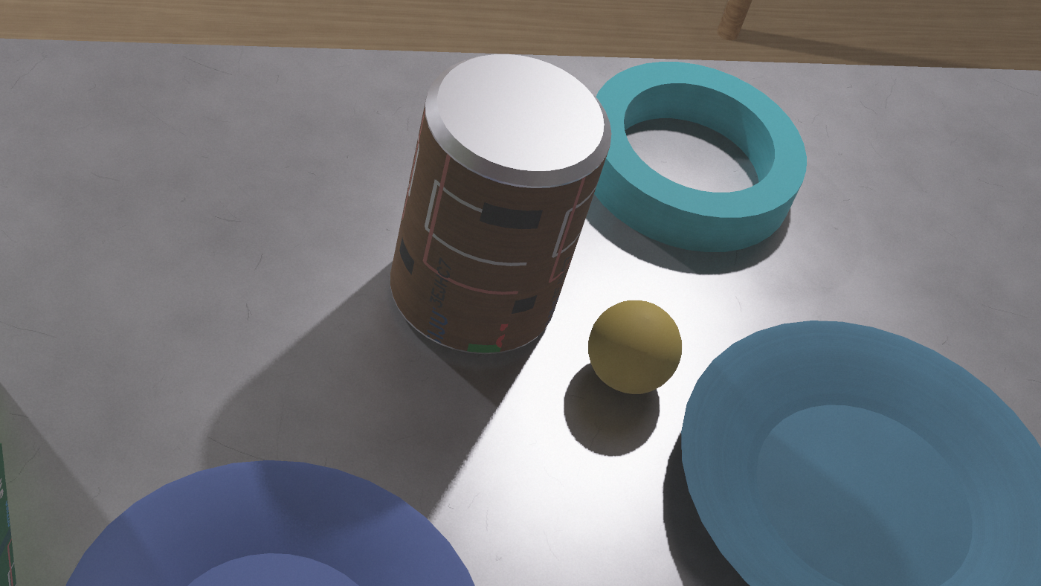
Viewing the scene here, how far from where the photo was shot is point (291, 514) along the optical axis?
55.3 centimetres

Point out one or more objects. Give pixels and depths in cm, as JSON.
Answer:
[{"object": "plate", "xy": [859, 464], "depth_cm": 63.2}, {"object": "can", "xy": [496, 201], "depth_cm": 56.1}]

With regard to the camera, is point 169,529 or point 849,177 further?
point 849,177

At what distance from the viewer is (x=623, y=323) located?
2.010 ft

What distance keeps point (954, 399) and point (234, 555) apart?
320mm

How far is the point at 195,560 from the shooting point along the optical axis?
0.54m

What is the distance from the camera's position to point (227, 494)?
21.65 inches

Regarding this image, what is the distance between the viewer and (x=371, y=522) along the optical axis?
555 mm

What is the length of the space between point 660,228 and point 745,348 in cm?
8.1

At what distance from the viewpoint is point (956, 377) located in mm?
659

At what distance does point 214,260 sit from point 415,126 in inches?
5.19

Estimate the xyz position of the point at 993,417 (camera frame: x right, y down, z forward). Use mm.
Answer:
(207, 54, 650)

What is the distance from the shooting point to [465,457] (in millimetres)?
599

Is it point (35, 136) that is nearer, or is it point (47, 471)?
point (47, 471)

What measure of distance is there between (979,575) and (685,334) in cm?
16.1

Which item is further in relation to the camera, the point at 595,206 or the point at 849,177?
the point at 849,177

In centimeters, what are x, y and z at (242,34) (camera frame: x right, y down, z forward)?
(-32.1, -29.9, 171.8)

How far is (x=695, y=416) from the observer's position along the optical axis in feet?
2.02
